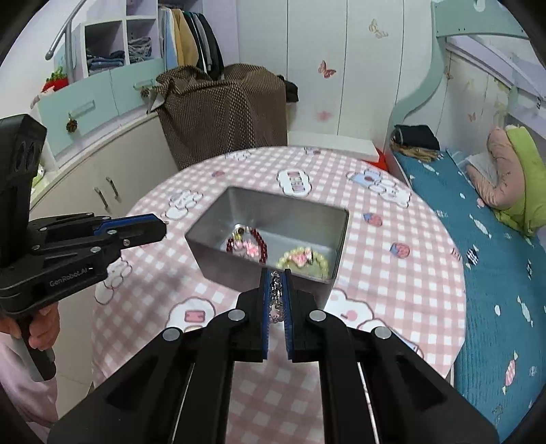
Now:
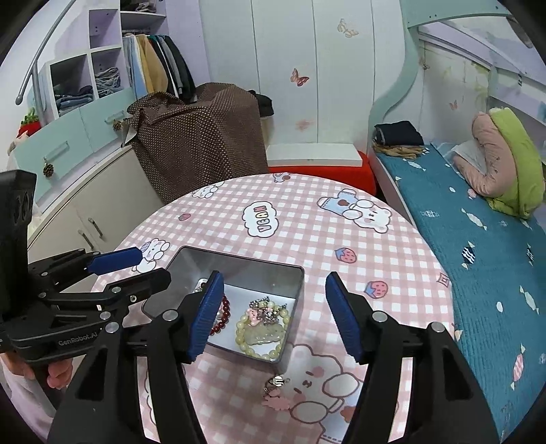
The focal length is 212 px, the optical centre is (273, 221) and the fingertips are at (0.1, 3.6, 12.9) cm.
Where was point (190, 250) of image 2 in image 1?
[237, 191]
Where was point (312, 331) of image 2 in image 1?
[345, 277]
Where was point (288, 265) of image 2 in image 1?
[335, 208]
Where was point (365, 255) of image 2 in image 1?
[390, 222]
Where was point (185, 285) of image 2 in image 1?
[221, 228]
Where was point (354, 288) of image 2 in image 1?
[381, 246]
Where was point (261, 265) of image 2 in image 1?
[309, 206]
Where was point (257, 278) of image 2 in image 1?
[298, 226]
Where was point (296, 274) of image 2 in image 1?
[340, 218]
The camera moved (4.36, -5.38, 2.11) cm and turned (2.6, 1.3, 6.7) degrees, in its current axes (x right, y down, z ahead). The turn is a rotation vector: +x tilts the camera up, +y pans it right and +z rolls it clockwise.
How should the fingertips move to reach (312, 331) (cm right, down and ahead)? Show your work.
Match in image 1: (345, 277)
Lens distortion: too large to triangulate
Depth ≈ 20.5 cm
Right of the camera ≈ 4.2 cm
Down from the camera ≈ 11.8 cm
Offset = (right, down, depth) - fingertips = (4.2, 11.8, 20.5) - (0.1, 3.6, 12.9) = (4.1, 8.2, 7.6) cm
Between the fingers? no
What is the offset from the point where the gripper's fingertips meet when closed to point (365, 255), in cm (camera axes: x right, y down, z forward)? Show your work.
Match in image 1: (390, 222)
Lens distortion: too large to triangulate
Depth ≈ 27.4 cm
Right of the camera ≈ 13.0 cm
Down from the camera ≈ 4.7 cm
Offset = (right, down, depth) - fingertips = (13.0, 4.7, 27.4) - (0.1, 3.6, 12.9) = (12.9, 1.1, 14.5) cm
Between the fingers? no
